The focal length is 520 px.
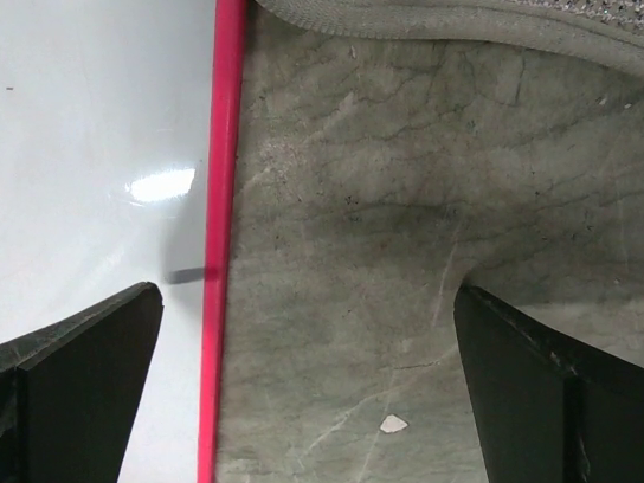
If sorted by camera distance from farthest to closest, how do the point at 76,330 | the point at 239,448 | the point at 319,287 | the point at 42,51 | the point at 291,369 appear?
the point at 239,448 > the point at 291,369 > the point at 319,287 > the point at 42,51 > the point at 76,330

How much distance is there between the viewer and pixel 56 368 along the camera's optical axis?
9.3 cm

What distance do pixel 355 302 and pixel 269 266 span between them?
0.029m

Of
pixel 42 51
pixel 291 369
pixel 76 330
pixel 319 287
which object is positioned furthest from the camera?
pixel 291 369

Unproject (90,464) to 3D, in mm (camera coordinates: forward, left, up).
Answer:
(105, 47, -45)

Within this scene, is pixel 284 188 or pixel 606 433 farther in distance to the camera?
pixel 284 188

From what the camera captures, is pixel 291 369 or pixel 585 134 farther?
pixel 291 369

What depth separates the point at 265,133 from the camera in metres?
0.133

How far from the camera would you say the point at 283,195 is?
0.142m

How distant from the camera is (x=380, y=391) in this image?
0.585 feet

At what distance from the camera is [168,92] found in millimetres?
131

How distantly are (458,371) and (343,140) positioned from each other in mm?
87

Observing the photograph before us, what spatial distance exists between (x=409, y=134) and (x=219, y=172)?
52mm

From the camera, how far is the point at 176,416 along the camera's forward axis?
20.2 cm

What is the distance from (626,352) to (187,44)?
15.2 cm

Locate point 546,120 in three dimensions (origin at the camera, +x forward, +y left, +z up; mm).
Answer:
(120, -53, 29)

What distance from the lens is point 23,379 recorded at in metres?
0.084

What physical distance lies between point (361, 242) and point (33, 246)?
4.19 inches

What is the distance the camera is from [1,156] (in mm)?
149

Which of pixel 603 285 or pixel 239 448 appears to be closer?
pixel 603 285

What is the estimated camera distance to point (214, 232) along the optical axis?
5.99 inches

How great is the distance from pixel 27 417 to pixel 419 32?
10.3 centimetres

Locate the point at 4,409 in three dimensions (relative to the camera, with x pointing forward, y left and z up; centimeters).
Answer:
(7.8, 4.8, -2.5)
